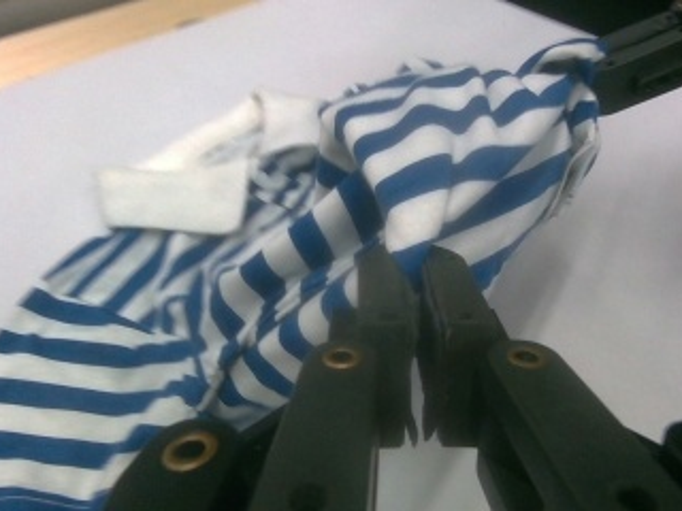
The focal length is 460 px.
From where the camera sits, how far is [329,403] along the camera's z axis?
0.06m

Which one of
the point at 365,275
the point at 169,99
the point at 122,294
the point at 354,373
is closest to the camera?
the point at 354,373

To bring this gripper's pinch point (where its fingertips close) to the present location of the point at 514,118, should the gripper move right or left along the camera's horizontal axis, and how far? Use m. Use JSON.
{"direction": "right", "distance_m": 0.035}

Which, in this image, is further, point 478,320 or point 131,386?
point 131,386

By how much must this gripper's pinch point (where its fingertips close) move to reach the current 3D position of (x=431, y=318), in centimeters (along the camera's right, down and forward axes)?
(0.1, 0.4, -3.0)

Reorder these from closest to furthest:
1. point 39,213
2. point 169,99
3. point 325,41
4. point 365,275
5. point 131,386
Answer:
point 365,275 → point 131,386 → point 39,213 → point 169,99 → point 325,41

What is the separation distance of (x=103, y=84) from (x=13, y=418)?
227 millimetres

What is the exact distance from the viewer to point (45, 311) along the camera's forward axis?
201mm

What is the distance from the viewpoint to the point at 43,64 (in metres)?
0.36

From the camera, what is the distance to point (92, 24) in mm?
407

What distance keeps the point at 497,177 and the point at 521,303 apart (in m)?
0.13

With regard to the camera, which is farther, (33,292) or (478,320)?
(33,292)

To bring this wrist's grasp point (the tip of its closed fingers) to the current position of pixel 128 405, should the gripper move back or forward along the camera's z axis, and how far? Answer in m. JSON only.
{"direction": "forward", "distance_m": 0.069}

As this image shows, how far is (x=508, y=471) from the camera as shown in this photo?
65 millimetres

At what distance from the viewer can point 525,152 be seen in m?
0.12

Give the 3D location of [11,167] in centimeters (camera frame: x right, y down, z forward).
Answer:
(-18.0, -4.9, 26.1)

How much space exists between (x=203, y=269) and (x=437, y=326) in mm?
161

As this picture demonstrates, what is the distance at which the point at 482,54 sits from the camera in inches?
15.53

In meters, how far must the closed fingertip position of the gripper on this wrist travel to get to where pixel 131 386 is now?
0.13

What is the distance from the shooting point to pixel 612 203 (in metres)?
0.28

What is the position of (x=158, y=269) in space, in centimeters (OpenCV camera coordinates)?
(-8.5, 0.7, 22.0)

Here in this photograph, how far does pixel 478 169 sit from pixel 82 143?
0.814 ft

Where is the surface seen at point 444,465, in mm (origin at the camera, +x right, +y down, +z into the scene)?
(40, 82, 178)

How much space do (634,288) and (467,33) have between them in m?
0.29

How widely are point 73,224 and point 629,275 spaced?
29.6cm

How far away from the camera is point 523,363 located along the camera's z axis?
0.222 feet

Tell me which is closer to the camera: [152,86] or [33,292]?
[33,292]
